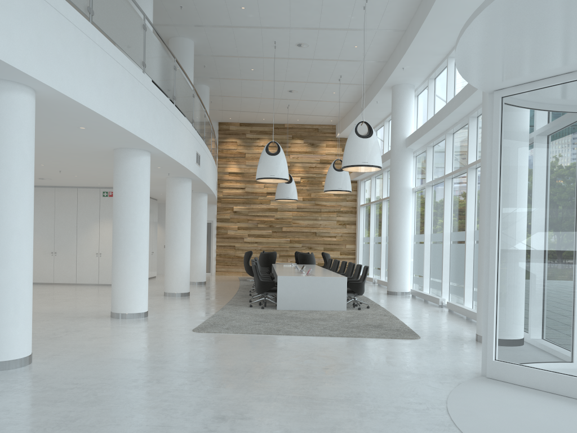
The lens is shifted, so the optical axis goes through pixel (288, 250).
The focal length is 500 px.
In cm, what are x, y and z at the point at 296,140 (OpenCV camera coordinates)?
(33, -484, 2191)

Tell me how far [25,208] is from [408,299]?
33.5 feet

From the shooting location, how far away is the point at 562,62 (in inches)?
179

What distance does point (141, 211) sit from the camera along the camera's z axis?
361 inches

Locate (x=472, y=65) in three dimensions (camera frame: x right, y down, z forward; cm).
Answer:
(173, -174, 469)

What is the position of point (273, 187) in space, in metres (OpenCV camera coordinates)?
(-0.68, -2.79, 21.92)

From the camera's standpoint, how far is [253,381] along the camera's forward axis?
5.14m

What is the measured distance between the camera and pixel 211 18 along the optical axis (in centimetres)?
1180

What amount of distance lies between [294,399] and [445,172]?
9156 millimetres

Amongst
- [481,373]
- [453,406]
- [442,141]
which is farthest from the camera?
[442,141]

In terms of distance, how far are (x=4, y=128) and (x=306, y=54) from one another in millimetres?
10180

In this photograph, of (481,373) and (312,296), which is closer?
(481,373)

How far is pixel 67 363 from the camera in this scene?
5728 millimetres

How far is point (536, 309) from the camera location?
16.7ft

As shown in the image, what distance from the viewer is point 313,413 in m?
4.20

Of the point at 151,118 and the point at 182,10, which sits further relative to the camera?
the point at 182,10

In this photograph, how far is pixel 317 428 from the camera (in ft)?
12.7

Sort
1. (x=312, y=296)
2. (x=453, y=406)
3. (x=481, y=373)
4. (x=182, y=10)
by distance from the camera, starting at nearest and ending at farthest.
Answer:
(x=453, y=406) < (x=481, y=373) < (x=312, y=296) < (x=182, y=10)

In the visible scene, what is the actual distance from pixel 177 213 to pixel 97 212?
4.21 metres

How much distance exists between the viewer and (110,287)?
15.3m

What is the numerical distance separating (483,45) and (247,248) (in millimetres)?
18103

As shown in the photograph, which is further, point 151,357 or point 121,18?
point 121,18

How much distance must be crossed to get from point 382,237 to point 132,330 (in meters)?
12.4
